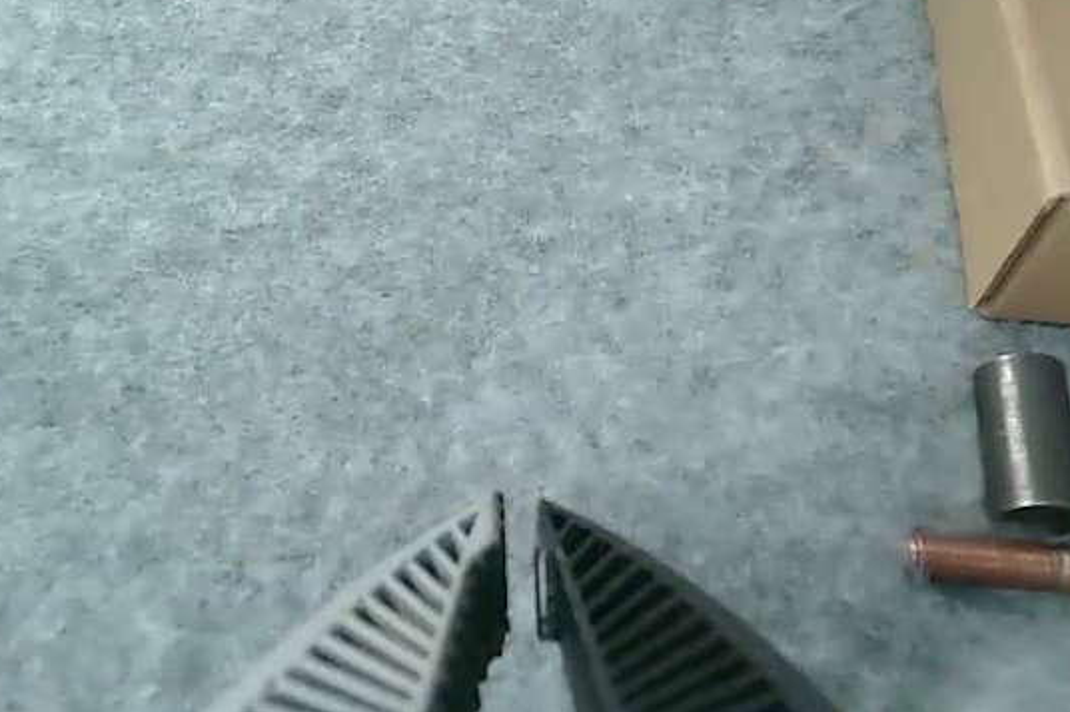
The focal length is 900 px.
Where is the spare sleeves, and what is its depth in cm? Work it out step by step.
Position in the image: (1029, 439)
Endpoints: (1021, 354), (1037, 527)
Size in the image = sqrt((1037 - 1021)^2 + (527 - 354)^2) = 174 px
Real size ≈ 3.4 cm
Distance = focal length * real size / size in the image = 900 * 3.4 / 174 = 17.6 cm
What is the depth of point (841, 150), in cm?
23.0
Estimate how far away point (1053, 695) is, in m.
0.168
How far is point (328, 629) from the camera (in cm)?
9.9
